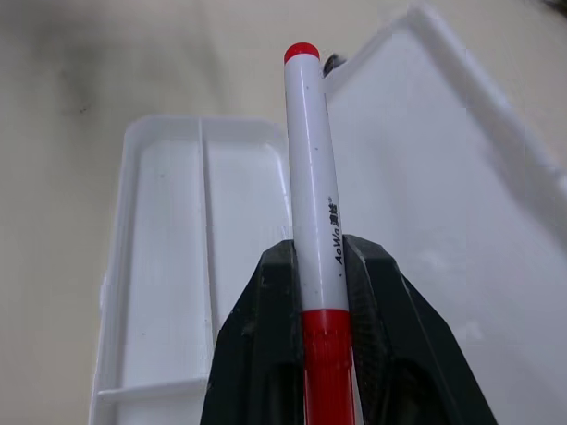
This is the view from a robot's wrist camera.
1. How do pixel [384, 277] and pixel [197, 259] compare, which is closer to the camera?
pixel [384, 277]
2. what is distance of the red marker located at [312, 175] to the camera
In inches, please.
3.9
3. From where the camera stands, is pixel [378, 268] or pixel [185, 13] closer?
pixel [378, 268]
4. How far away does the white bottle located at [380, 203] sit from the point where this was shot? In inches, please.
Not in this picture
